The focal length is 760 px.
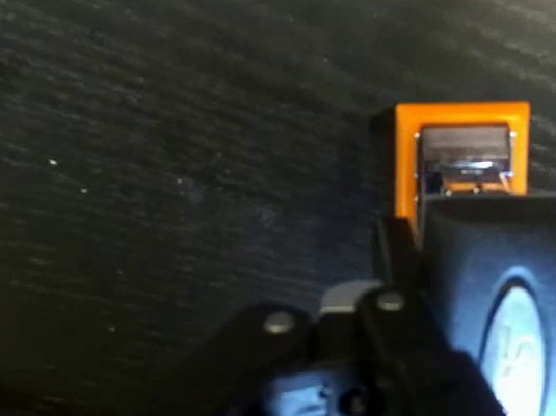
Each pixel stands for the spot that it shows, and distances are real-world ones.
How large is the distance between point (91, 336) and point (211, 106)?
85mm

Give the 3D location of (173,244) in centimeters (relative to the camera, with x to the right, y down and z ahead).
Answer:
(-3.2, 1.1, 23.8)

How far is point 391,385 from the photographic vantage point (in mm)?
98

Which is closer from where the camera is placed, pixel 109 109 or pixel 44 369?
pixel 109 109

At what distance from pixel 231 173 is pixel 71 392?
0.093m

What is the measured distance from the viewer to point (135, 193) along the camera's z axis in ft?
0.770

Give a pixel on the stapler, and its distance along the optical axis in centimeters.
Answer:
(514,236), 13.0 centimeters

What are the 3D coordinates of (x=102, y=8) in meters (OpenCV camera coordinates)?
(-0.049, -0.056, 0.220)

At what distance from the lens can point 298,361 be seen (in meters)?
0.118

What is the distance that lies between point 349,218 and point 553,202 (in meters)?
0.099

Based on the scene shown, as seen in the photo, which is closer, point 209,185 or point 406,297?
point 406,297

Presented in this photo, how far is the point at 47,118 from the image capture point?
0.761 ft

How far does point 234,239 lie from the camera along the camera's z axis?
0.235m

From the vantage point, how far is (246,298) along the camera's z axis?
0.240 metres

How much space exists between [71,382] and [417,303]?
6.36 inches

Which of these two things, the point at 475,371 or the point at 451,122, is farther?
the point at 451,122

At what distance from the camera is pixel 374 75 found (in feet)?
0.704

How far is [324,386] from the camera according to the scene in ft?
0.386
